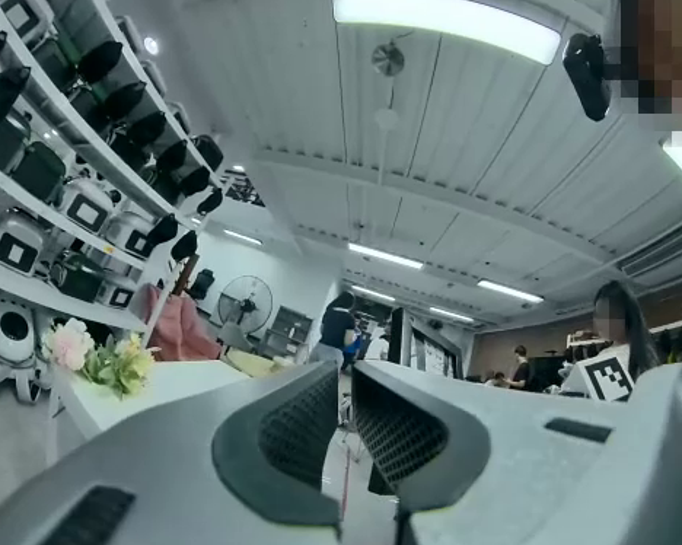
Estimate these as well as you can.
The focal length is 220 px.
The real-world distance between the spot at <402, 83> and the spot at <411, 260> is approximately 240.0 centimetres.
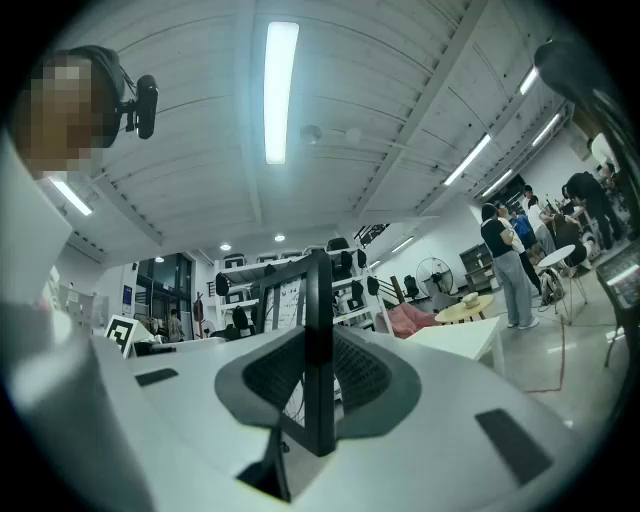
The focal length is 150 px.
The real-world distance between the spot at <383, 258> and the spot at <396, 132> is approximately 529.5 centimetres.
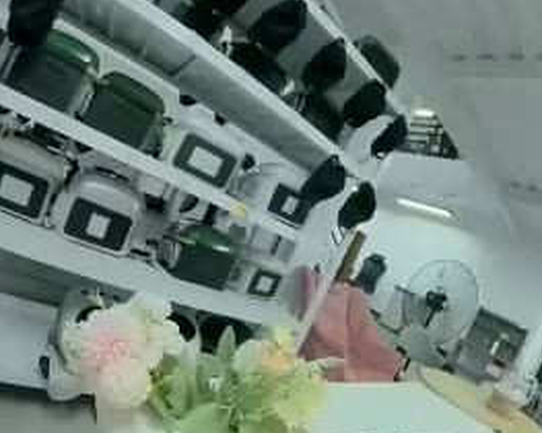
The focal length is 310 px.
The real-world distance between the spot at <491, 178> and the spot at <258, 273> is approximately 305.6 centimetres.
